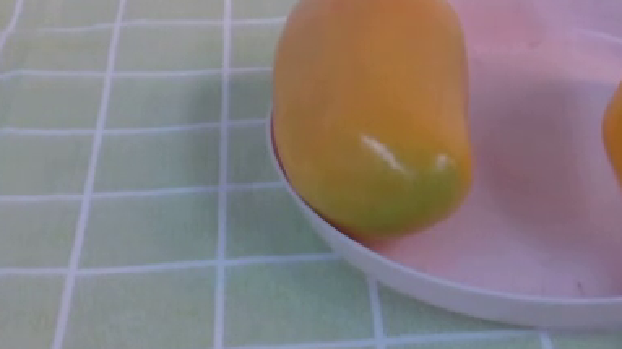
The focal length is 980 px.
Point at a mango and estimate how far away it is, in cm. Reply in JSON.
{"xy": [369, 117], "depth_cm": 28.1}
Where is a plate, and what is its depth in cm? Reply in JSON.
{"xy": [546, 247], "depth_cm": 31.8}
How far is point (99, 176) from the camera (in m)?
0.359
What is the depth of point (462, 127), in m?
0.285
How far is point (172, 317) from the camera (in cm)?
30.3
